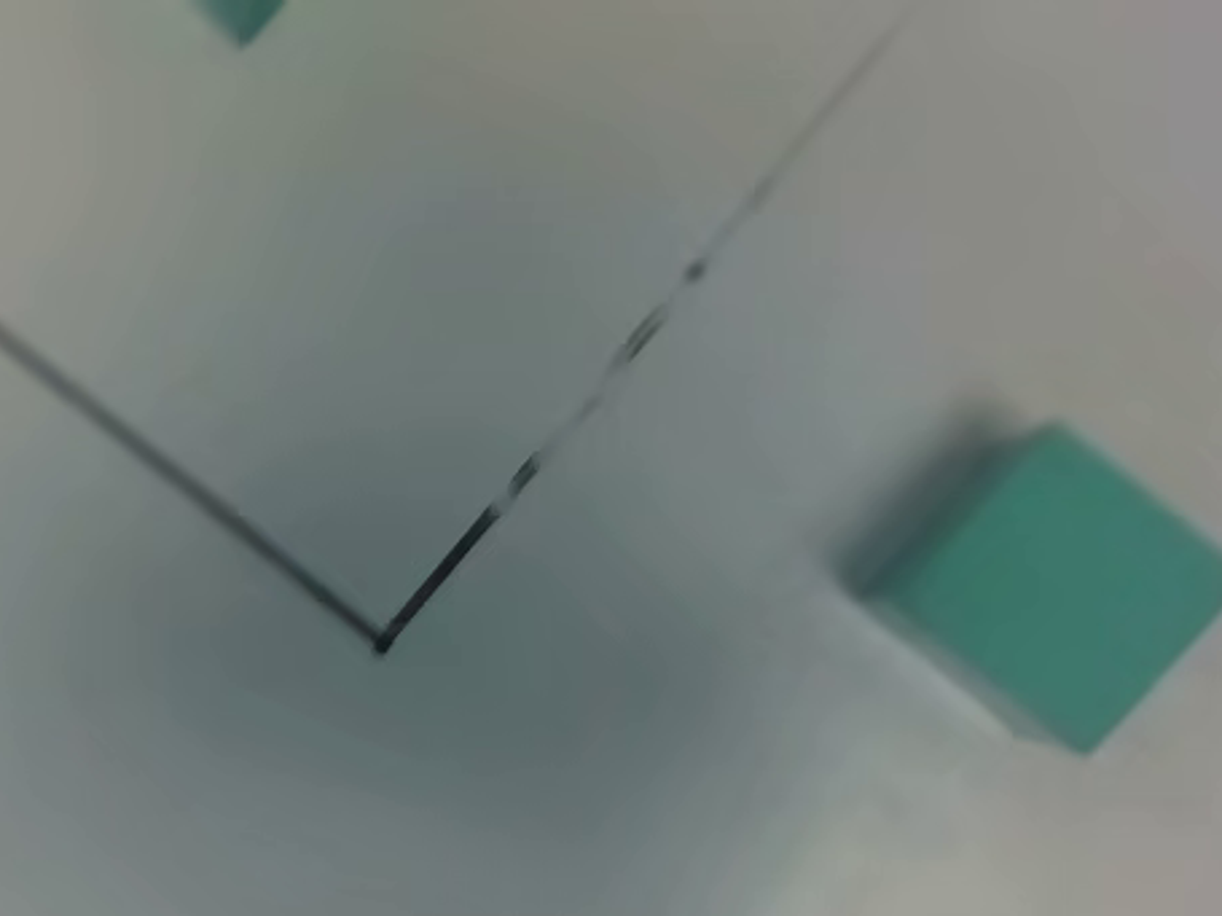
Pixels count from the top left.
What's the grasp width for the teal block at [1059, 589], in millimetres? It's about 43 millimetres across.
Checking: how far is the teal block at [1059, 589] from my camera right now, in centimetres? Its depth is about 26.9 centimetres.
